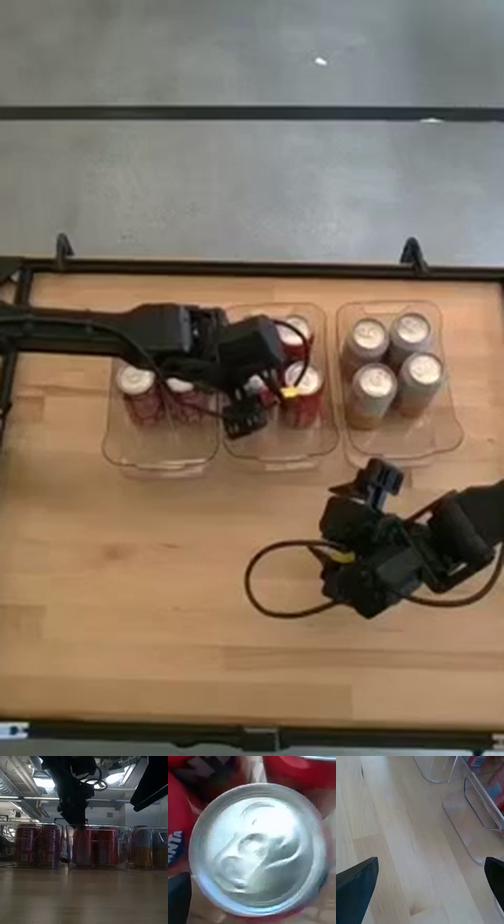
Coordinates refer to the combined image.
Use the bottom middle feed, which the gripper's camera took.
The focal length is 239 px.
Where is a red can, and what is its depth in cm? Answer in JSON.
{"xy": [256, 852], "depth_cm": 9.5}
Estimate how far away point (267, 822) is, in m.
0.096
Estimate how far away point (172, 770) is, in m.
0.132
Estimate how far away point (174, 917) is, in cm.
8.7
